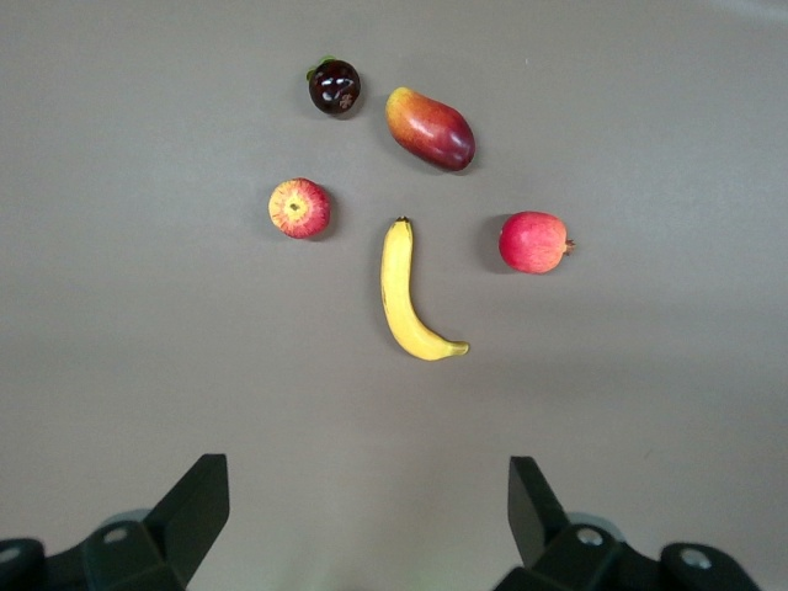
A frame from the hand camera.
Using camera axes x forward, y left, z up, what displacement in cm would take the gripper's fingertips to the banana?
(43.4, -3.1, 1.6)
Compute the offset of the apple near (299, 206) from the fingertips (where they meet when closed) in the camera frame, x forward, y left, z up, in cm.
(38.9, 10.3, 17.2)
